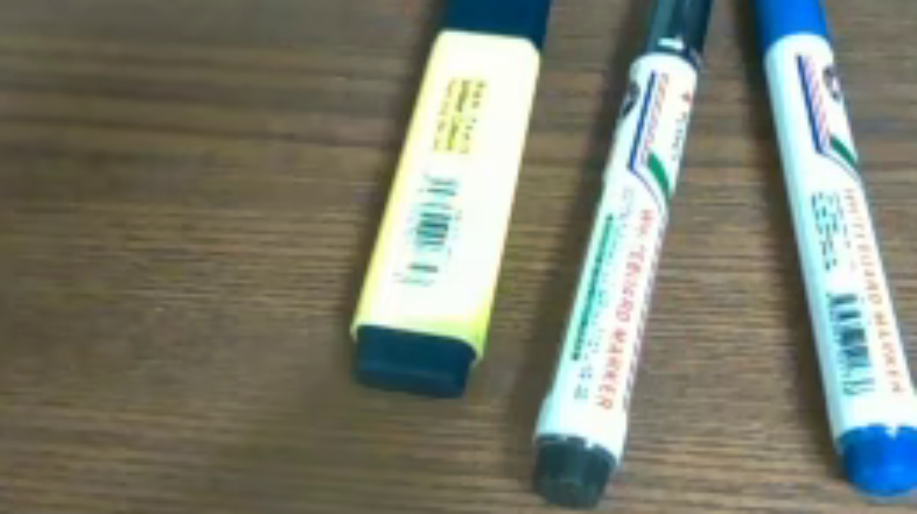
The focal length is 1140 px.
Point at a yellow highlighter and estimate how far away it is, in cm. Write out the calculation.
Location: (435, 263)
Edges: (403, 151), (516, 174)
Size in pixels = sqrt((516 - 403)**2 + (174 - 151)**2) = 115 px
True size ~ 2.4 cm
Distance = focal length * true size / size in pixels = 1140 * 2.4 / 115 = 23.8 cm
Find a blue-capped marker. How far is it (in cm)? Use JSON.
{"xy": [876, 421], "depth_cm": 20.0}
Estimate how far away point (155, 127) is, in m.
0.27
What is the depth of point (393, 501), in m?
0.21
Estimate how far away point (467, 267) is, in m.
0.22
